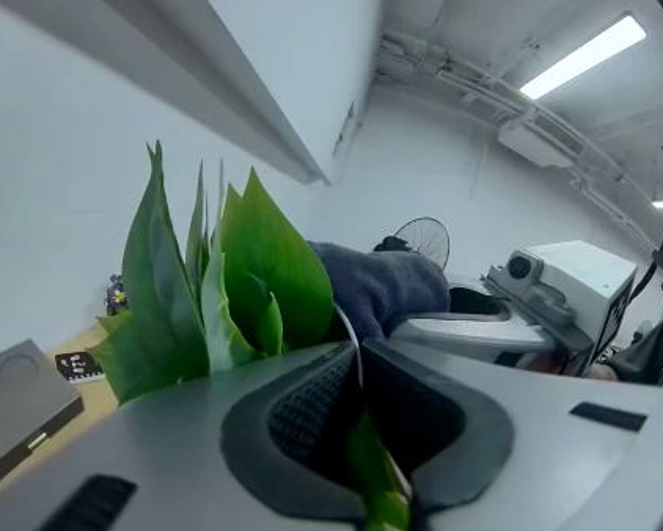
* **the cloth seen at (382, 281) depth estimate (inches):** 4.5
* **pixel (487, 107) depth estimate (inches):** 89.8
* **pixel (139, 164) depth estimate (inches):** 18.3
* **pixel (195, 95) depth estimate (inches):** 20.2
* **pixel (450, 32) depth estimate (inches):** 56.8
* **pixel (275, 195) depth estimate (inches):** 61.0
